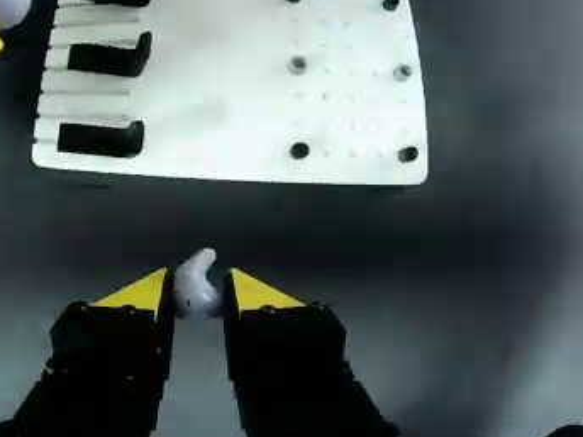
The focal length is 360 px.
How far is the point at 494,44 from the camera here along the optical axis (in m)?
0.266

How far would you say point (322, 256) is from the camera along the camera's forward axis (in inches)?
9.94

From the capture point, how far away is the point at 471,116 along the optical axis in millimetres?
264

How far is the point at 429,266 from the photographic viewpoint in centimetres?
26.4

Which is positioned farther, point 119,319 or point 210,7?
point 210,7

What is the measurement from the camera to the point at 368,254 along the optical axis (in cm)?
25.7

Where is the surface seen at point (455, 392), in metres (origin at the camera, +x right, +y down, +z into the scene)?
(0.155, 0.163, 0.277)

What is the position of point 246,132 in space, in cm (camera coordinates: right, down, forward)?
(-3.0, -5.7, 23.6)

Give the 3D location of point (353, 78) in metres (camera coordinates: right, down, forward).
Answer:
(0.048, -0.098, 0.244)

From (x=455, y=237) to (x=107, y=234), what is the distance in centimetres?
26.2

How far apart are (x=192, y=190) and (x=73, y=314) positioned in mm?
166

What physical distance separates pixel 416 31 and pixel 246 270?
229 mm

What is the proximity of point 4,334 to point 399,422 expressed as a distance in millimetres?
345

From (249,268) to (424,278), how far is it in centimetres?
13.4

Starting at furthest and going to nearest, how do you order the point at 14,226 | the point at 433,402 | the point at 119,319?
the point at 433,402, the point at 14,226, the point at 119,319

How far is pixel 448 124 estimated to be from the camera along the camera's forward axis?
26.1 centimetres

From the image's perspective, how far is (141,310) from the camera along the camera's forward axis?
0.085 meters

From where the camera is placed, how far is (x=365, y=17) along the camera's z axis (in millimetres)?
243

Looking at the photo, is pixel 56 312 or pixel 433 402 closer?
pixel 56 312

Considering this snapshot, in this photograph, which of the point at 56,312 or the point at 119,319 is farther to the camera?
the point at 56,312

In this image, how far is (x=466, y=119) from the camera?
263 mm

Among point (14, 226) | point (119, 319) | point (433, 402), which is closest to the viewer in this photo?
point (119, 319)

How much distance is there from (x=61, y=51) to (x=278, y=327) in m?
0.263
